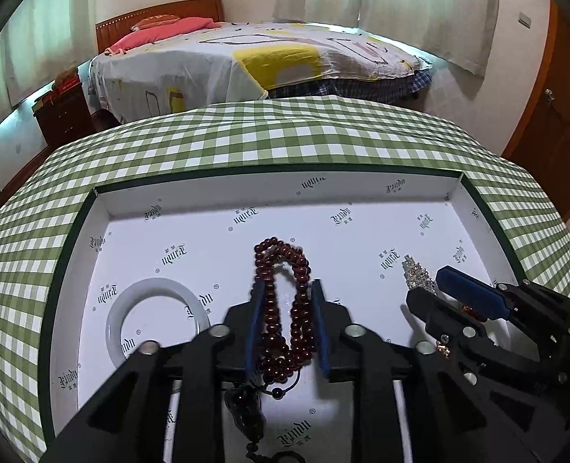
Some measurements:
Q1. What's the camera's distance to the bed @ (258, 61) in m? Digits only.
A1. 0.322

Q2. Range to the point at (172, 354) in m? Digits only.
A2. 0.068

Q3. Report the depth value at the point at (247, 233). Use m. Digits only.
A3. 0.159

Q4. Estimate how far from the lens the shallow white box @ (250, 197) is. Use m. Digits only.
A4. 0.169

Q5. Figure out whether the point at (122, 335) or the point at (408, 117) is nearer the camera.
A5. point at (122, 335)

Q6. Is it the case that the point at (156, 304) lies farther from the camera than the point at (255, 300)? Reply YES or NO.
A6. YES

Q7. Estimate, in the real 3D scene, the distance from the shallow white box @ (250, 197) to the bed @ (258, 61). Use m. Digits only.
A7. 0.309

